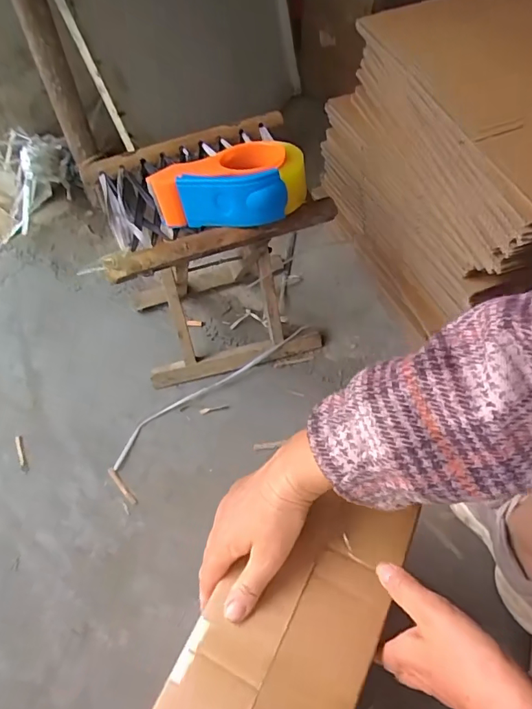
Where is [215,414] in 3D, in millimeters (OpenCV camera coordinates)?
(-77, 92, 731)

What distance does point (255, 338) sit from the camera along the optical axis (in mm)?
804

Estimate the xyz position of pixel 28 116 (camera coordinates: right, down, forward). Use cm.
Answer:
(-44.2, -44.4, 89.1)

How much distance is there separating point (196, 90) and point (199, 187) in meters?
1.204

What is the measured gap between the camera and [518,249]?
0.472 meters

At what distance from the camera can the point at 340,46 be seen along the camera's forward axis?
3.314 feet

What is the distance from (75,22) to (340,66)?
2.280ft

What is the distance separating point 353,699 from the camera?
0.336 meters

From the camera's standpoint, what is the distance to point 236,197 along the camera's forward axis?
524 millimetres

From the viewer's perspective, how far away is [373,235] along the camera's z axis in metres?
0.760

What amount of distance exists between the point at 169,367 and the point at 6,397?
25.7 centimetres

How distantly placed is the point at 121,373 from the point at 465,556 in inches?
22.18

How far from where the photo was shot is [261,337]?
0.807 metres

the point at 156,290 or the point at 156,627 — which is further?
the point at 156,290

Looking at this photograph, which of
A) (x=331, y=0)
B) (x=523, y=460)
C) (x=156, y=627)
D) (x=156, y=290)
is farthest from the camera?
(x=331, y=0)

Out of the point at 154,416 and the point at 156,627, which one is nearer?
the point at 156,627

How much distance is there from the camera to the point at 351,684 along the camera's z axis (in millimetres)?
340

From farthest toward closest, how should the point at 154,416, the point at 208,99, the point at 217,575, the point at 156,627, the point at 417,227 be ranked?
1. the point at 208,99
2. the point at 154,416
3. the point at 417,227
4. the point at 156,627
5. the point at 217,575

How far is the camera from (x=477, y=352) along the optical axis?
0.304m

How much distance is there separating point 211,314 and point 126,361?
0.163 metres

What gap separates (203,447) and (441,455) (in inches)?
17.80

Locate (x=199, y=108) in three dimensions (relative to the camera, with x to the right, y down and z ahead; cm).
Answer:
(-22.6, -83.1, 161.5)

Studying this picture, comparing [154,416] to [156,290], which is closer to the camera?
[154,416]
